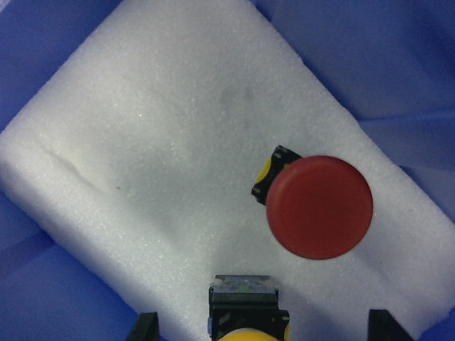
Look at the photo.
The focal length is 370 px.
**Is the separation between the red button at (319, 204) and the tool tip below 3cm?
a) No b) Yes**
a)

